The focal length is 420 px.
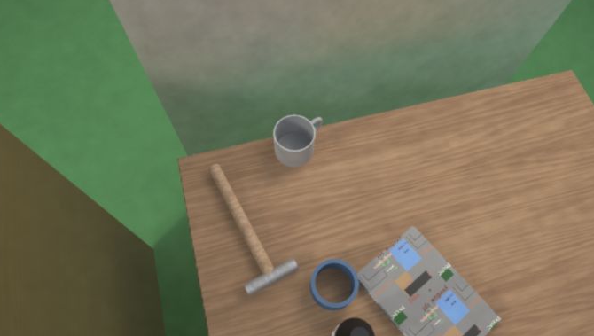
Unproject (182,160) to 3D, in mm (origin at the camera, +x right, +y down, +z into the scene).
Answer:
(-259, -18, 949)

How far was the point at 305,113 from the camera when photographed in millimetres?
1191

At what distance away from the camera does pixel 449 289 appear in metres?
0.813

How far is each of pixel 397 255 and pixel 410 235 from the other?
54 mm

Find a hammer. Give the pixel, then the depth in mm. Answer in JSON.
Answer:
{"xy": [251, 238], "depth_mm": 847}

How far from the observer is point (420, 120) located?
100.3 cm

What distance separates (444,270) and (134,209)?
1158mm

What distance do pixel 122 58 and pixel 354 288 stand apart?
1.541 metres

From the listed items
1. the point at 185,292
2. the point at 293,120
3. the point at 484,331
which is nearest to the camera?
the point at 484,331

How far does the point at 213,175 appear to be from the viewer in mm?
911

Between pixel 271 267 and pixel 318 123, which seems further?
pixel 318 123

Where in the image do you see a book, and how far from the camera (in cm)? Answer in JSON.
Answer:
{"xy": [427, 300], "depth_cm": 80.3}

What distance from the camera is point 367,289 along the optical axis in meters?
0.812

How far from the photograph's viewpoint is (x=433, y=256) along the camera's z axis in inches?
33.10

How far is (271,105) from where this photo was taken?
3.658 ft

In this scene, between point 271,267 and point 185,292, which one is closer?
point 271,267

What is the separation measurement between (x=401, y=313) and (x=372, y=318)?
0.056 m

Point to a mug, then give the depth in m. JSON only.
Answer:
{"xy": [295, 138], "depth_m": 0.972}

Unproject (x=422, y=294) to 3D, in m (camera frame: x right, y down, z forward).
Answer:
(0.247, 0.249, 0.808)

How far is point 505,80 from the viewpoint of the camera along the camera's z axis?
4.376 feet
